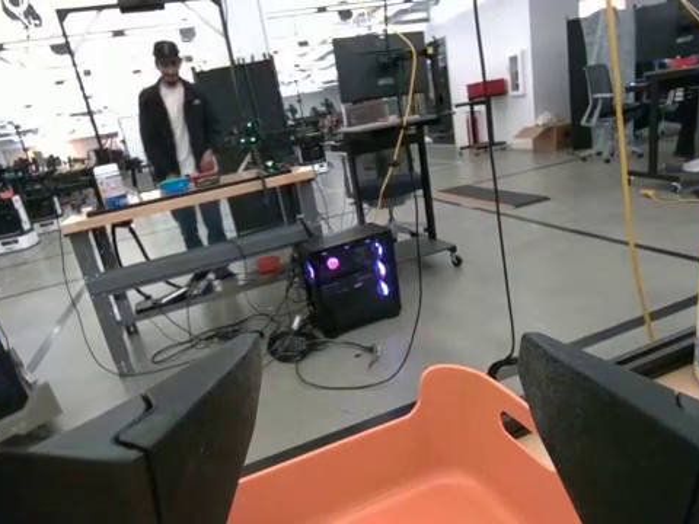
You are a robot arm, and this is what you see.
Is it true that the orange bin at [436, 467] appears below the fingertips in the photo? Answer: Yes.
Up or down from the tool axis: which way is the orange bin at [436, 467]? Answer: Move down.
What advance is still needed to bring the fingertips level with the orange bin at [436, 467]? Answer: About 159 mm along the axis.
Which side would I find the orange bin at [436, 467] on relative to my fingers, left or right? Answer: Right for the orange bin at [436, 467].
